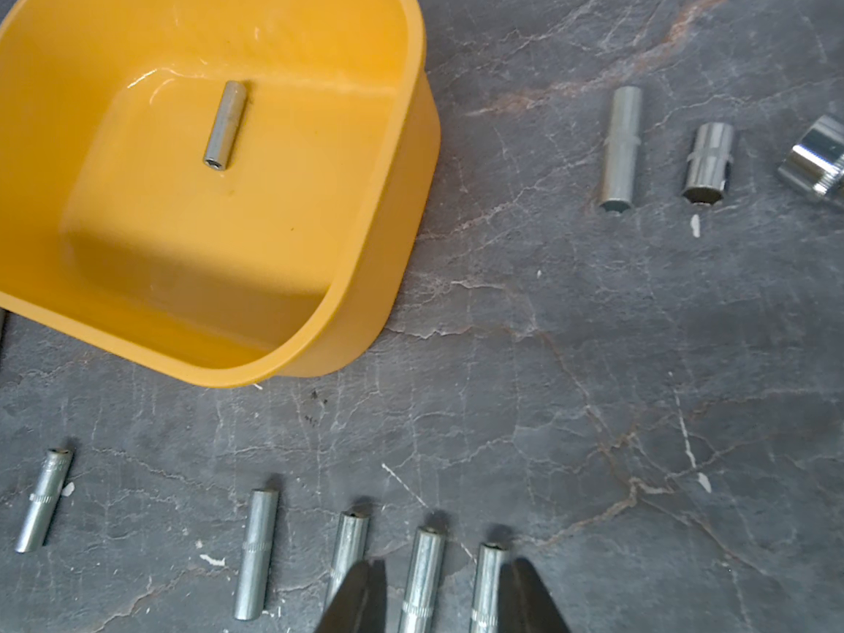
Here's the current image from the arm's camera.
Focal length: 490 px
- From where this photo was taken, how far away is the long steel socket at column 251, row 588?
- That's 8.0 in.
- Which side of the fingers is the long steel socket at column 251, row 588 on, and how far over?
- 3.1 in left, more or less.
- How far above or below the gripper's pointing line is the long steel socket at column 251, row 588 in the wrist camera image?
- Offset is 3.9 in down.
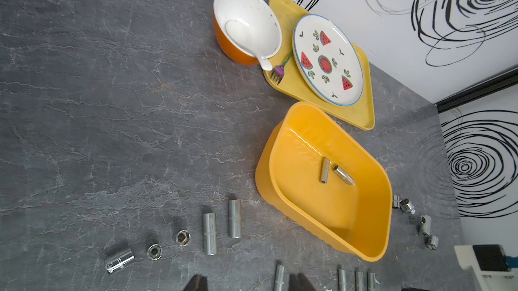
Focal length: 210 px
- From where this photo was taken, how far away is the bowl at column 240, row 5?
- That's 13.5 in.
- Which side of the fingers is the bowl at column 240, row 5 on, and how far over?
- 0.5 in left, more or less.
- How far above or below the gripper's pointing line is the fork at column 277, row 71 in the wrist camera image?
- Offset is 2.2 in up.
